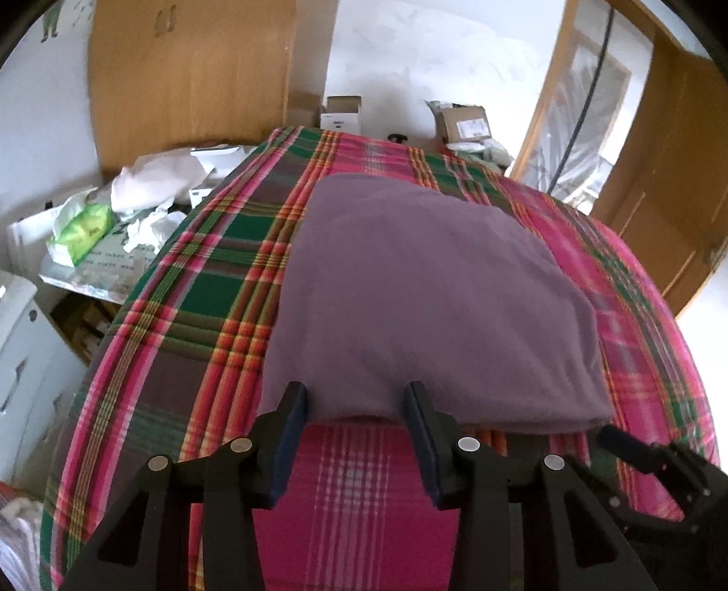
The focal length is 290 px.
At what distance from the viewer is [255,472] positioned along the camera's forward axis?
0.07 meters

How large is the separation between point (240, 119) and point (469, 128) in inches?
33.89

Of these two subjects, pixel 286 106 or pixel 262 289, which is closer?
pixel 262 289

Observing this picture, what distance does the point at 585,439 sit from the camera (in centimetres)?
13.9

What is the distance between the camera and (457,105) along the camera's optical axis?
3.391 feet

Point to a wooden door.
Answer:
(666, 146)

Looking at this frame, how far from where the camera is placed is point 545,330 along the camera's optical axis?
15.8cm

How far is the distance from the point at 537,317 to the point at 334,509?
0.16 metres

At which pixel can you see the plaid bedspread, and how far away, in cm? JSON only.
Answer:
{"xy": [182, 320], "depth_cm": 15.3}

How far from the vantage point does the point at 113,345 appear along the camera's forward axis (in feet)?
0.42

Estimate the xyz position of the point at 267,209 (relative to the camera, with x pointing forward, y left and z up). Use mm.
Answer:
(245, 86, 79)

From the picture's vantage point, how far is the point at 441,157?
454mm

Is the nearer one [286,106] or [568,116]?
[286,106]

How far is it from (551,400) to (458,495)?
10.1cm

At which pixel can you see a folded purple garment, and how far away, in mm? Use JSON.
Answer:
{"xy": [421, 296], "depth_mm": 147}

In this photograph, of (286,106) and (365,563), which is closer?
(365,563)

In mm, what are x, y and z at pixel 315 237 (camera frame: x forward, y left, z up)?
(171, 29, 35)

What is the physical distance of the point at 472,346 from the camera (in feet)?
0.44

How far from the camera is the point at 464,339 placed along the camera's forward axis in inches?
5.36

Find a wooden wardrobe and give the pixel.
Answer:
(190, 70)

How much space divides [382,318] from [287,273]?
0.06 m
